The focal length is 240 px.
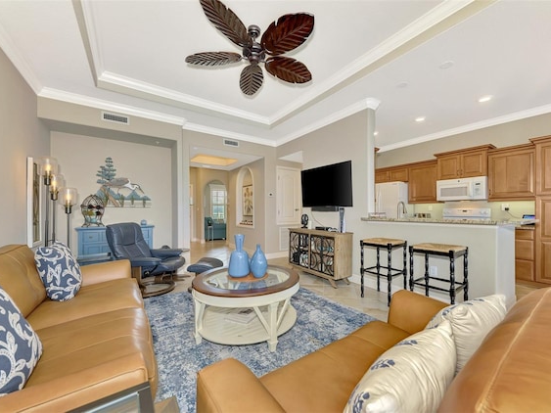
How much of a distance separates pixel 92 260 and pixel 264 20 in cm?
425

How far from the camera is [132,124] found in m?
4.02

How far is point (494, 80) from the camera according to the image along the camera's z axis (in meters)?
2.83

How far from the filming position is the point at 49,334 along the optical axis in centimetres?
141

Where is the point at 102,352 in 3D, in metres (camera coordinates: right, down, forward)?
(-0.85, 0.72, 1.20)

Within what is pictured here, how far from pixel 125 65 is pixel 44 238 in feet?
8.93

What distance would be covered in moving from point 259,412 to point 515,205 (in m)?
5.27

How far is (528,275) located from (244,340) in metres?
4.41

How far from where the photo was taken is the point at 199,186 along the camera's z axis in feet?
28.2

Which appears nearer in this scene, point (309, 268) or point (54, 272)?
point (54, 272)

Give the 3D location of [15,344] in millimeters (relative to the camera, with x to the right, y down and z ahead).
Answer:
(-1051, 561, 1002)

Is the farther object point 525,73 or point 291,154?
point 291,154

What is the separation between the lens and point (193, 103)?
376cm

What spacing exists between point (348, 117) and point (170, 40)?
261 cm

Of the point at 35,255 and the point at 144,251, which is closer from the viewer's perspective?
the point at 35,255

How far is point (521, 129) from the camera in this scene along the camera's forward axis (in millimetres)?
3769

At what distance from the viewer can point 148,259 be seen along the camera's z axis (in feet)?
10.1

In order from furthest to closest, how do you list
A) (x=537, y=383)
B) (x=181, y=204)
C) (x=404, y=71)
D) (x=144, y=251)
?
1. (x=181, y=204)
2. (x=144, y=251)
3. (x=404, y=71)
4. (x=537, y=383)

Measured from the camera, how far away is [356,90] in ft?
10.3

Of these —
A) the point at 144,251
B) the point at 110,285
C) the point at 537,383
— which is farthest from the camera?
the point at 144,251

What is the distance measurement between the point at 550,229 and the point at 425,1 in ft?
12.1

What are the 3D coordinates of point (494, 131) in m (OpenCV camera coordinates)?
(3.92, -1.34, 4.07)

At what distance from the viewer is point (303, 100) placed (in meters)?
3.61
